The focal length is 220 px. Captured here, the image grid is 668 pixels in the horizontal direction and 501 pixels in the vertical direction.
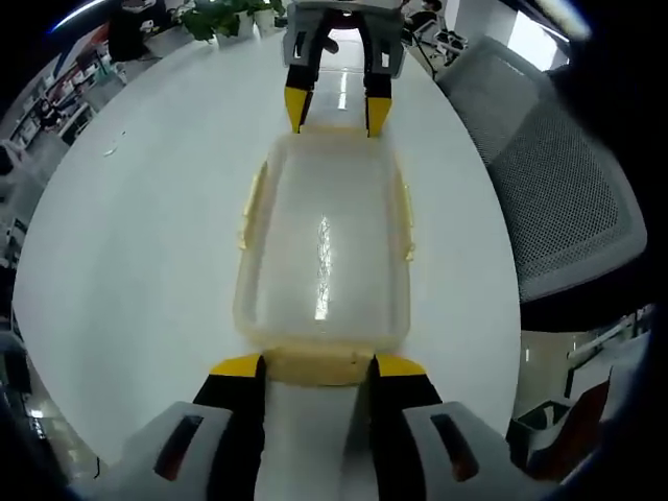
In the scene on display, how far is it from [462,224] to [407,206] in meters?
0.06

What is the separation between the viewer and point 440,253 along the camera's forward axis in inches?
6.18

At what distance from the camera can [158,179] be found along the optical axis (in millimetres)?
189

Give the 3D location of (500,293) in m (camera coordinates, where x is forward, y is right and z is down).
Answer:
(0.143, 0.150, 0.035)

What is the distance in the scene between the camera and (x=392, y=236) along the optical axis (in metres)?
0.16

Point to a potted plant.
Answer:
(224,16)

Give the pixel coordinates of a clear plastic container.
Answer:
(324, 251)

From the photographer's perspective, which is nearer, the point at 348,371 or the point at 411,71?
the point at 348,371

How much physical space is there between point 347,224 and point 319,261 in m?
0.04

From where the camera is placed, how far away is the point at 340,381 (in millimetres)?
116

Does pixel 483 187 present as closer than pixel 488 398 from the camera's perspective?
No

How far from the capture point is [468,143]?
0.711 ft

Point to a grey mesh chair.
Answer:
(564, 188)

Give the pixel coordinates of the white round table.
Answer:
(136,209)

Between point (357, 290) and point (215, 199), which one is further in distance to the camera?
point (215, 199)

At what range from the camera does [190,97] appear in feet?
0.89

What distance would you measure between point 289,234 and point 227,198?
69mm

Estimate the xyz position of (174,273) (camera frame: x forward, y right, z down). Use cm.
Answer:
(14.8, -12.2, 1.7)

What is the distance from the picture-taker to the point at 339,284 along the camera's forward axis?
0.484ft

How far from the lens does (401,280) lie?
0.15 metres

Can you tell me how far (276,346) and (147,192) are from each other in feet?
0.72
